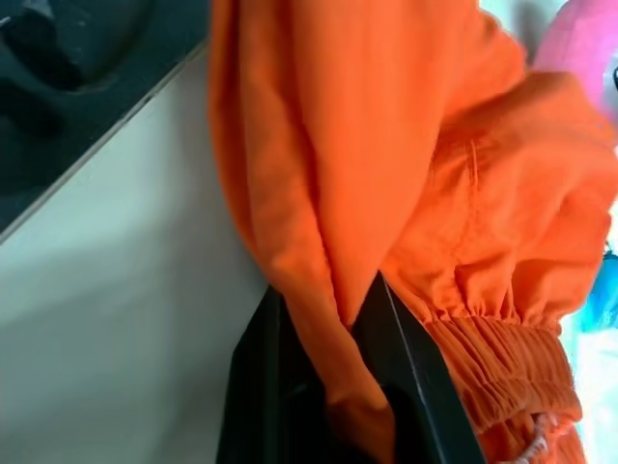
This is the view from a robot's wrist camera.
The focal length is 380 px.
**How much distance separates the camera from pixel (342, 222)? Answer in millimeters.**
63

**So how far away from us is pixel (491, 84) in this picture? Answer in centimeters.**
11.7

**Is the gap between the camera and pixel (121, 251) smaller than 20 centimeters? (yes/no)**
yes

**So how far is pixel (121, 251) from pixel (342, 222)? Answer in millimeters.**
50

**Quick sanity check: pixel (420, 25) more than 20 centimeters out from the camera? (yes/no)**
no

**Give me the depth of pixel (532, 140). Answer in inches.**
4.3

